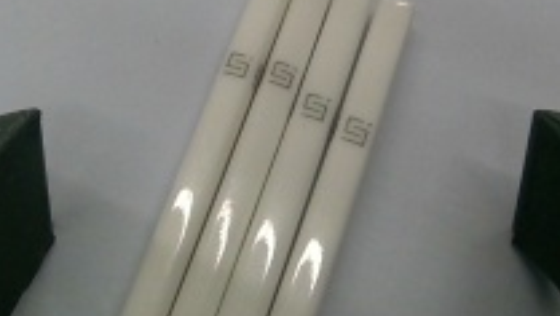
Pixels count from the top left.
<question>Give the depth of point (x=507, y=239) relative to the camera. [centimeters]</question>
<answer>10.6</answer>
<question>What depth would a depth sensor at the camera report for point (x=44, y=314)? [centimeters]</question>
<answer>9.5</answer>
<question>Depth of point (x=12, y=255) from the viewer? [centimeters]</question>
<answer>7.5</answer>
<question>How far are point (x=38, y=87) and point (x=507, y=239) from each other? [centimeters]</question>
<answer>9.1</answer>
<question>What's the z-distance of point (x=38, y=87) from the camera? [centimeters]</question>
<answer>11.0</answer>
<question>Quick one: depth of point (x=261, y=223)? [centimeters]</question>
<answer>9.6</answer>
<question>How far does the camera sit from point (x=44, y=228)? [centimeters]</question>
<answer>9.4</answer>
